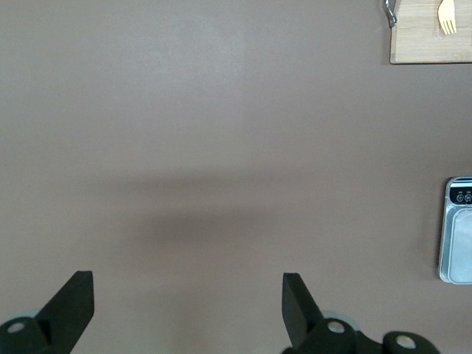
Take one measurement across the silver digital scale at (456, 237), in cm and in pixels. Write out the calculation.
Actual span ≈ 19.6 cm
Edge pixels: (455, 177), (455, 283)
Span in pixels = 283 − 177 = 106 px
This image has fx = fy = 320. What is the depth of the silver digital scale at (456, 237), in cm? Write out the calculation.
Distance = focal length × actual span / span in pixels = 320 × 19.6 / 106 = 59.2 cm
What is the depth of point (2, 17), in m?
0.53
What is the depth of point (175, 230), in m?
0.59
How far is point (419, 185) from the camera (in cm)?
58.6
